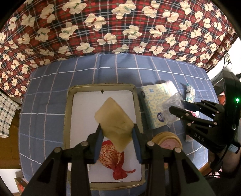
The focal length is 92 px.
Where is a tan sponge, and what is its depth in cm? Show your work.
Position in the image: (113, 122)
Endpoints: (103, 135), (126, 114)
Apparent size = sqrt((126 - 103)**2 + (135 - 114)**2) = 31 px
Real size ~ 4.0 cm
Distance from the camera = focal length * real size / apparent size = 92 * 4.0 / 31 = 11.9 cm
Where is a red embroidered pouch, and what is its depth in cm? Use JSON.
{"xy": [112, 156], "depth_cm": 18.9}
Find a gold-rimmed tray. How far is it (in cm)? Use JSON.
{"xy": [68, 114], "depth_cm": 23.8}
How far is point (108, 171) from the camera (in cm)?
20.1
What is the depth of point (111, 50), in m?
0.366
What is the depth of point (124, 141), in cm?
11.2
